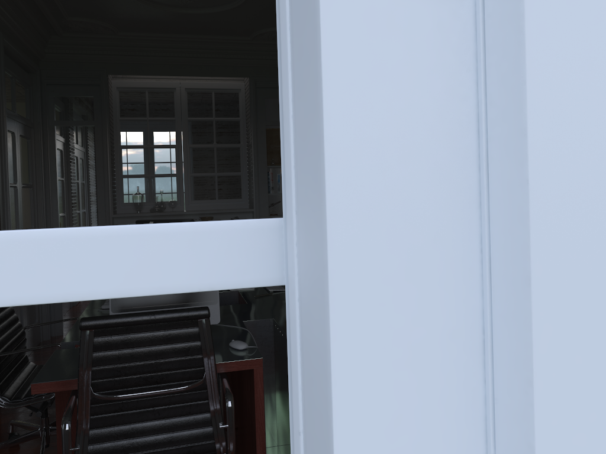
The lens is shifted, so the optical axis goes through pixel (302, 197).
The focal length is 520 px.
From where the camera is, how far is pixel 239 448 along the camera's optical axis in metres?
2.76

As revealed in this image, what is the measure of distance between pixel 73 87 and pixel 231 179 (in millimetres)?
1916

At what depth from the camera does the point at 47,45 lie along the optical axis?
5156 mm

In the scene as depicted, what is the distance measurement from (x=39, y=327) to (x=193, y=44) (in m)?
3.23

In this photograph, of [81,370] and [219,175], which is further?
[219,175]

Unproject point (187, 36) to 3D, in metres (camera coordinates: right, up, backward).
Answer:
(-1.16, 1.62, -5.27)

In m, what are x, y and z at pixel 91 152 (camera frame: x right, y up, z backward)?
(-3.44, 0.74, -8.52)

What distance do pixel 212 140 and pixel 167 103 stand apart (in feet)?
2.10

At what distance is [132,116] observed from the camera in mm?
5823

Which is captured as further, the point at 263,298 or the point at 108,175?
the point at 108,175

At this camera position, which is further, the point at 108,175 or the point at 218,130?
the point at 218,130

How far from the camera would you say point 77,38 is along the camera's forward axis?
5.21 m

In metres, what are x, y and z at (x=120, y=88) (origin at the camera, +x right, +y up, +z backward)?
(-2.02, 1.20, -5.78)

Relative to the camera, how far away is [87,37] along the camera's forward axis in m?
5.17

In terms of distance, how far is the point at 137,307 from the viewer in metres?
2.35

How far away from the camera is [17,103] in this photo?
15.3 feet

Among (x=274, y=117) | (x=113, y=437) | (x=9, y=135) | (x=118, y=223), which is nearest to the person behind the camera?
(x=113, y=437)

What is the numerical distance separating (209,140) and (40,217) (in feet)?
6.37

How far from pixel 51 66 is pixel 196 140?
64.6 inches

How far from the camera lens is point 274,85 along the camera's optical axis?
5820 mm

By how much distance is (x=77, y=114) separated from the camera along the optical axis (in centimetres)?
539

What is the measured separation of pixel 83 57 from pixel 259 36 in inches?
70.6

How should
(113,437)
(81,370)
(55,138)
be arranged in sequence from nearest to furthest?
1. (81,370)
2. (113,437)
3. (55,138)
